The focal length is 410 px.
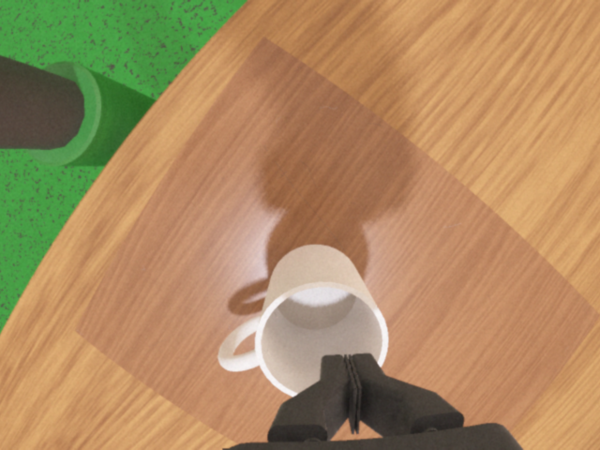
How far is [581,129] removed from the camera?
305 millimetres

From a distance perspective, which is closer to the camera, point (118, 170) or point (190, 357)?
point (118, 170)

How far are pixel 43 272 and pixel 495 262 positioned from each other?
1.328 ft

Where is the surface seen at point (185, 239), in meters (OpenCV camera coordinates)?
(-0.092, 0.012, 0.318)

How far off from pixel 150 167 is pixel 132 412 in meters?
0.23

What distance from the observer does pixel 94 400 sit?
1.113 feet

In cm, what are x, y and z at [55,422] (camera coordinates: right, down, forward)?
(-26.0, 21.2, 34.4)

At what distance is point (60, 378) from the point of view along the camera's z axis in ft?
1.10

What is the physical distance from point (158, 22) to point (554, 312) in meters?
1.10

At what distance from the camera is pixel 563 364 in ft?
1.10

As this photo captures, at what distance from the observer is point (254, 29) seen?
0.30 m

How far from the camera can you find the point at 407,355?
331 millimetres

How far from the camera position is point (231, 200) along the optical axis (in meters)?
0.31

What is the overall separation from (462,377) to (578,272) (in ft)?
0.49

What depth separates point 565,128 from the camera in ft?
1.00
